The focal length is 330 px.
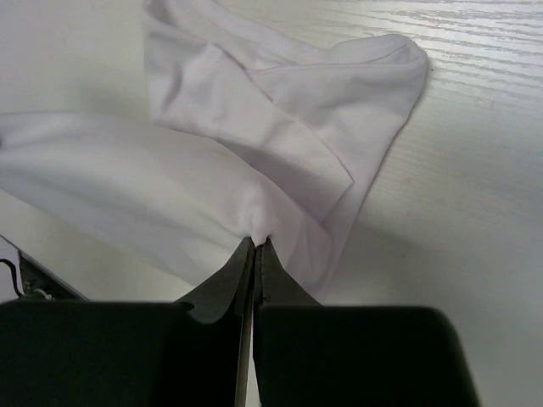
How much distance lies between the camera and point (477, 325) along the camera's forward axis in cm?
21.6

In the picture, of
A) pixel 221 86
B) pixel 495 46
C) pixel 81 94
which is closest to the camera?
pixel 495 46

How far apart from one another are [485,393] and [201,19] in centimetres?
34.2

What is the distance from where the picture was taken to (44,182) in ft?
0.673

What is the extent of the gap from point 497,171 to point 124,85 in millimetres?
327

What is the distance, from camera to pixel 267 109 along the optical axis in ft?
0.802

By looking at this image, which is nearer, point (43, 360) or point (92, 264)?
point (43, 360)

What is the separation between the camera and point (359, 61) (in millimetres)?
207

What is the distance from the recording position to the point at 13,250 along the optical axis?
576mm

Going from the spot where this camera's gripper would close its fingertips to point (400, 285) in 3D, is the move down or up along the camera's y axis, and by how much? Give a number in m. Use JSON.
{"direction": "down", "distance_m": 0.038}

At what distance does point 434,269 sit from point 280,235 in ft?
0.412

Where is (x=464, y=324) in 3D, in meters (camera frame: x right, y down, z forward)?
(0.129, 0.077, 0.219)

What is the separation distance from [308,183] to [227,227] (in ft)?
0.333

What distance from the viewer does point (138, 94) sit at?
12.66 inches

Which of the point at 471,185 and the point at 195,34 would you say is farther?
the point at 195,34

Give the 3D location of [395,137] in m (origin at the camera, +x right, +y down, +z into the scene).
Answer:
(0.080, -0.045, 0.212)

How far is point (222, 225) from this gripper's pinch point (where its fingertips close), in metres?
0.022

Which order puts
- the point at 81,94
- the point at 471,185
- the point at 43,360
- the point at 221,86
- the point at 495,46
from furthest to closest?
the point at 81,94
the point at 221,86
the point at 471,185
the point at 495,46
the point at 43,360

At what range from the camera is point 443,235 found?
0.695 feet

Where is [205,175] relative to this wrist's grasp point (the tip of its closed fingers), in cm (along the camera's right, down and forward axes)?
(-2.8, -3.4, 2.5)

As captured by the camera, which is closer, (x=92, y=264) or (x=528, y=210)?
(x=528, y=210)

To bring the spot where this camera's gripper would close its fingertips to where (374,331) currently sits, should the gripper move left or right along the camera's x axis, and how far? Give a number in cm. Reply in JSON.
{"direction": "right", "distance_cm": 1.6}

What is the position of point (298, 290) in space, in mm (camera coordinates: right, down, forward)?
(7, 22, 88)

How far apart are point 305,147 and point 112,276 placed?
331 millimetres

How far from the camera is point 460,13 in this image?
178mm

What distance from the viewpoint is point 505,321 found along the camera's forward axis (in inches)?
8.12
